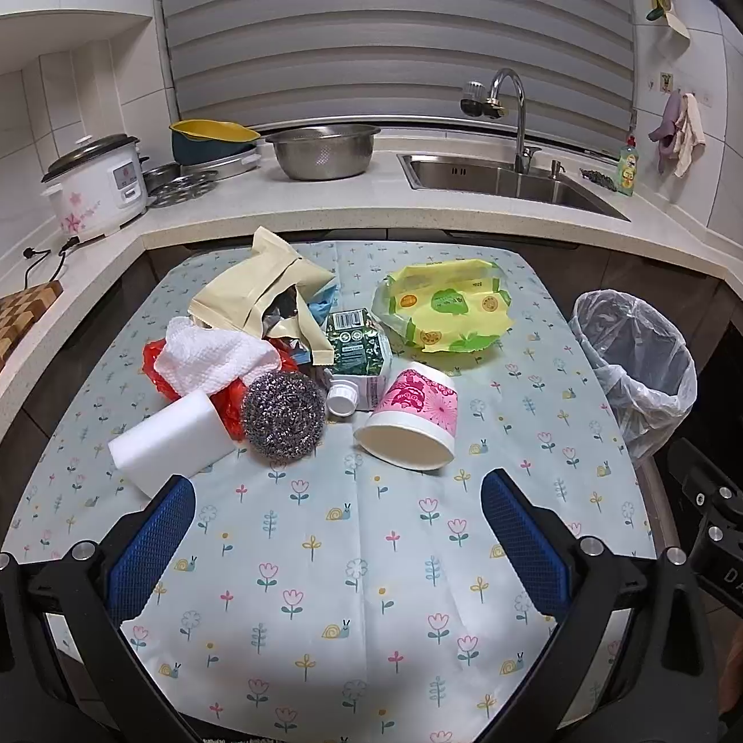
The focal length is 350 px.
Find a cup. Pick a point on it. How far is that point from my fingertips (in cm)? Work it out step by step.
Where the fingertips would meet: at (334, 463), depth ≈ 13.1 cm
Cup: at (408, 420), depth ≈ 26.6 cm
Forward = object depth - fingertip depth = 26.6 - 13.1 = 13.5 cm
Right of the fingertips ≈ 5.7 cm
Down from the fingertips ≈ 0.3 cm
Distance = √(forward² + right² + down²) = √(13.5² + 5.7² + 0.3²) = 14.7 cm
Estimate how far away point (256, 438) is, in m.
0.28
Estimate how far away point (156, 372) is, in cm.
28.1
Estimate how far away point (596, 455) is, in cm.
26.7
